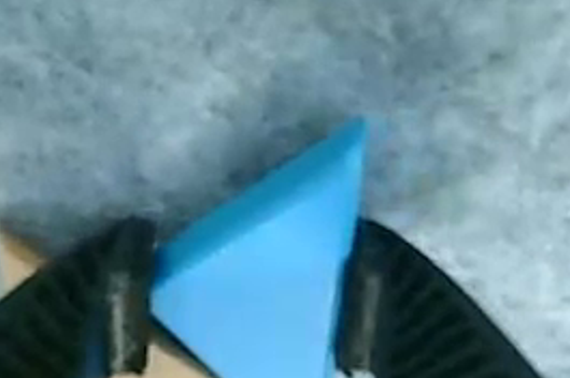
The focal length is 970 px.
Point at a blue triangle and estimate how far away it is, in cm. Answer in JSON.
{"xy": [248, 284], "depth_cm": 11.0}
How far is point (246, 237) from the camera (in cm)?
10.8
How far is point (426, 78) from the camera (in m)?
0.111
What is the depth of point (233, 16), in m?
0.109
